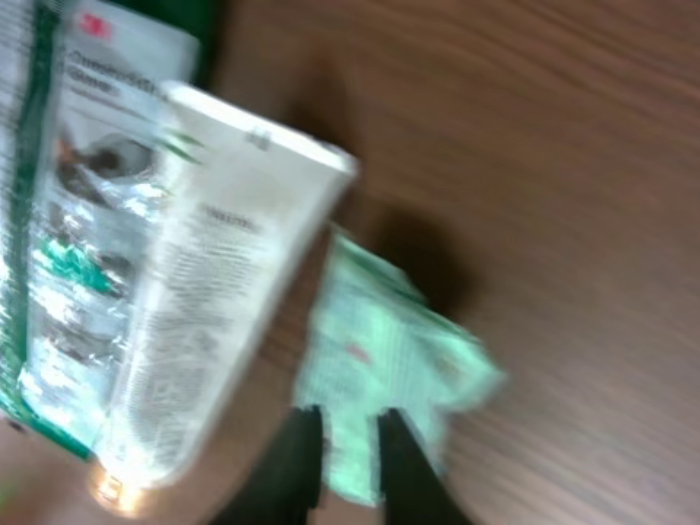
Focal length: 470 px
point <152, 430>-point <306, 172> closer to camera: Point <306, 172>.
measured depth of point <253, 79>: 0.21 m.
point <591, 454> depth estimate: 0.21 m.
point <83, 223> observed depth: 0.23 m.
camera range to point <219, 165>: 0.18 m.
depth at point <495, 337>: 0.21 m.
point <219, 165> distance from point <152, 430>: 0.13 m.
